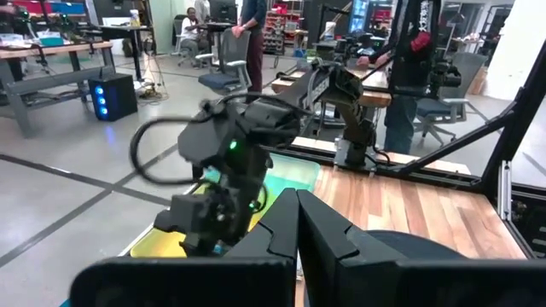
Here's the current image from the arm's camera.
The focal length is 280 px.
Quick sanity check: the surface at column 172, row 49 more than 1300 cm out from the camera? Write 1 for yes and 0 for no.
0

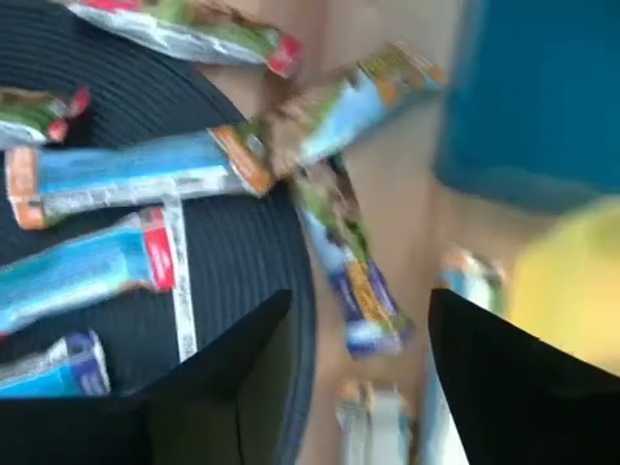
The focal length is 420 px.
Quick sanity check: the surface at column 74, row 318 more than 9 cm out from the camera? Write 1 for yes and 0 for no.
1

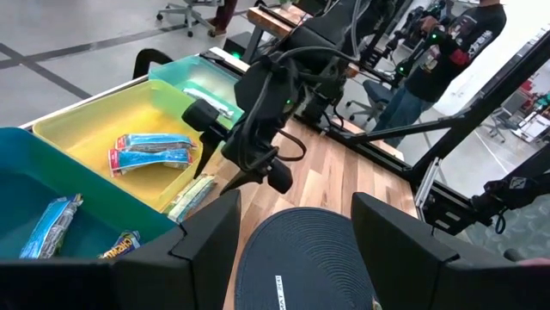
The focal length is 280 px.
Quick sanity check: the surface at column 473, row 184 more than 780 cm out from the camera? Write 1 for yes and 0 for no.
0

